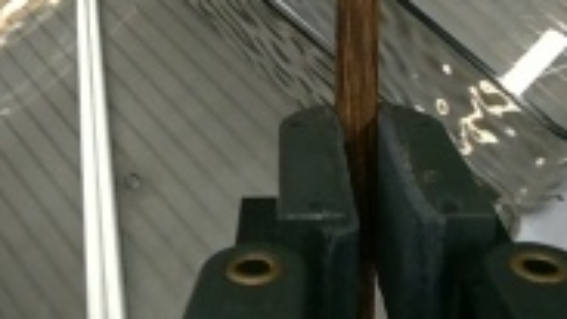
Input: How far is the spot at 419,190 from me, looking through this camera? Tell me briefly.
Output: Around 7.6 cm.
Input: How far is the spot at 255,38 from me, looking through this camera? Tell me briefly.
Output: Around 27.2 cm.
Input: How far is the spot at 91,153 from me, looking through this camera? Tell me briefly.
Output: Around 29.0 cm.
Input: How far is the spot at 503,7 from me, looking through this camera? Tell me briefly.
Output: Around 30.4 cm.
Input: How far is the spot at 240,7 from me, looking through this camera? Tell me briefly.
Output: Around 26.0 cm.
Input: How far is the spot at 218,165 from me, looking through this camera? Tell me briefly.
Output: Around 29.0 cm.
Input: depth of the spot at 162,317
Tell me briefly.
Output: That's 26.8 cm.
